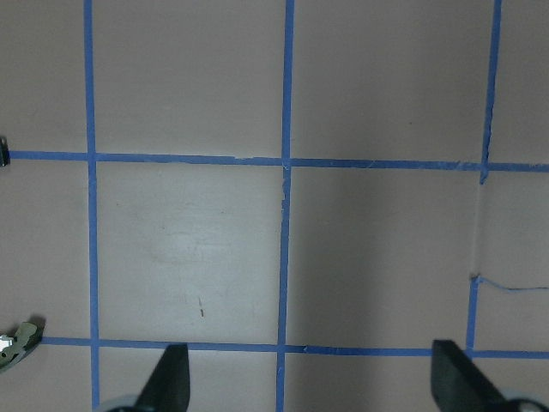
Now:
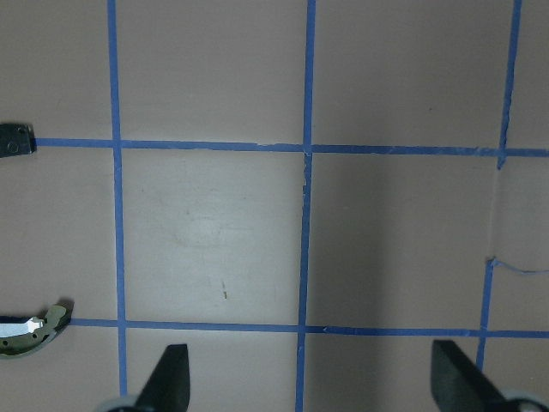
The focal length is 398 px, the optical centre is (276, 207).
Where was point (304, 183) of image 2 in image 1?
[283, 197]
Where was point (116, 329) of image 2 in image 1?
[88, 348]
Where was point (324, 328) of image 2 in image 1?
[304, 348]
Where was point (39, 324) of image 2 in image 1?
[9, 343]
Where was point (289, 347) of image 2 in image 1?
[268, 367]
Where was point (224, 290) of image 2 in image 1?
[200, 308]
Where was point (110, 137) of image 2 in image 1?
[84, 150]
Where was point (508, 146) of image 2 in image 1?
[490, 160]
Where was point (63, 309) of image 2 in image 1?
[34, 327]
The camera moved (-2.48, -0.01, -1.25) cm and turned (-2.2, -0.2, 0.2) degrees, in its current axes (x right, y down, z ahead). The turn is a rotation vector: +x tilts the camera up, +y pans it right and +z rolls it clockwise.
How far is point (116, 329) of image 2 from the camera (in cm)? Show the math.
Match in image 1: (88, 348)
Lens distortion: small
Without the rotation = (88, 348) rotated by (2.2, 0.2, -0.2) degrees = (93, 331)
Shift in x = 93 − 116 = -23 px
Pixels from centre = 93 − 276 = -183 px
Depth = (focal length × move right − pixels from centre × move ahead) / shift = (398 × (-2.48) − (-183) × (-1.25)) / (-23) = (-987.04 − 228.75) / (-23) = -1215.79 / (-23) = 52.9 cm
